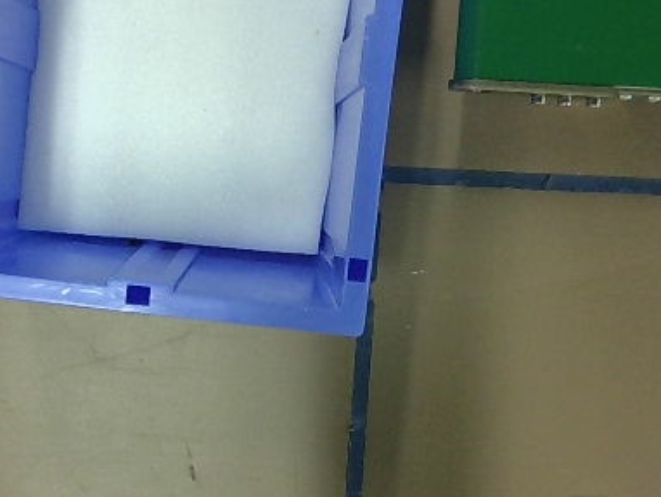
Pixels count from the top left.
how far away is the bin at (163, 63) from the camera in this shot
44.1 centimetres.

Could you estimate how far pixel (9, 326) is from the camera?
48.7 centimetres.

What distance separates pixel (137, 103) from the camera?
44.3 centimetres.

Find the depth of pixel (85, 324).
49.0 centimetres.

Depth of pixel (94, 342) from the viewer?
49.2 centimetres.

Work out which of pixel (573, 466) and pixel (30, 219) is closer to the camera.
Pixel (30, 219).

